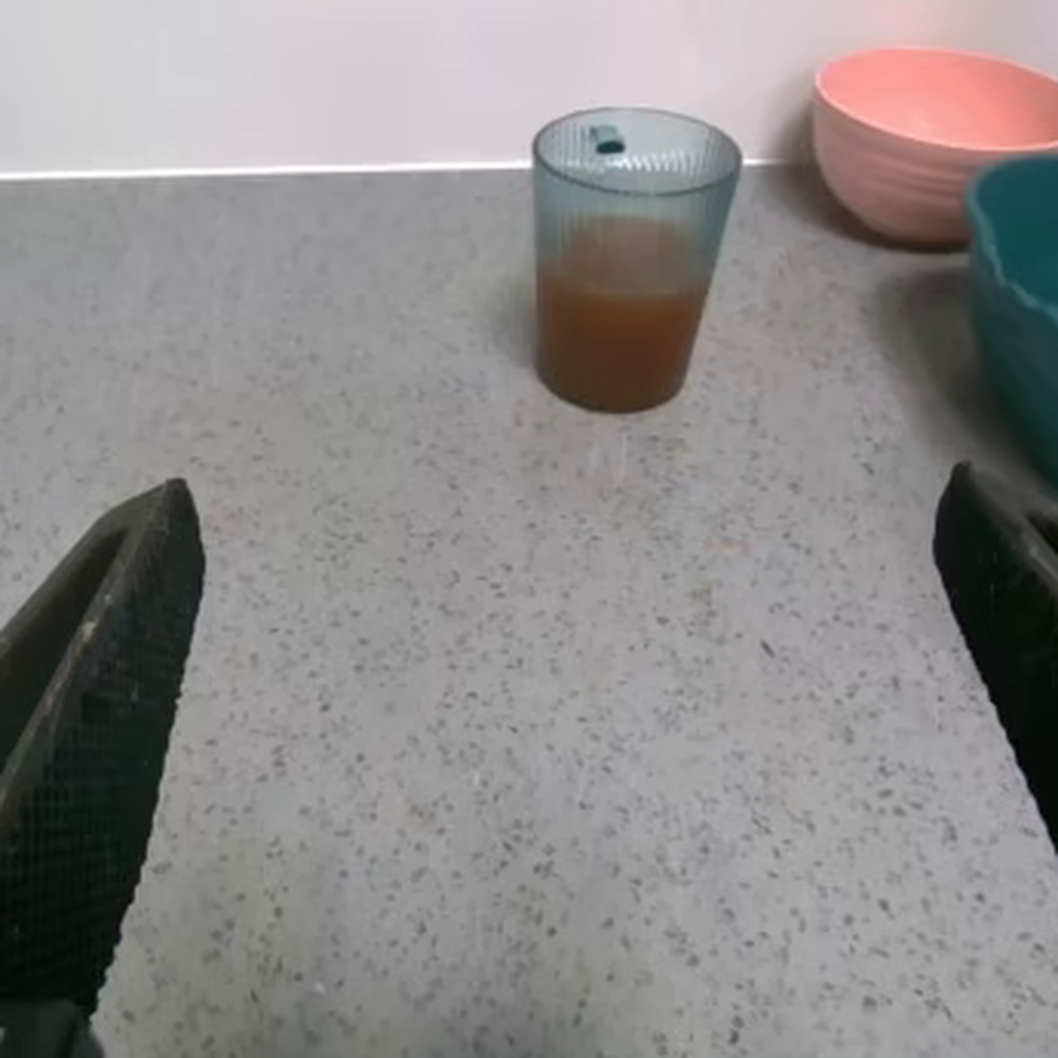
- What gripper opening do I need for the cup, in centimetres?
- 7.4cm
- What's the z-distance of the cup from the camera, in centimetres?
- 39.0cm
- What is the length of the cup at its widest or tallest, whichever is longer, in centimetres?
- 13.0cm
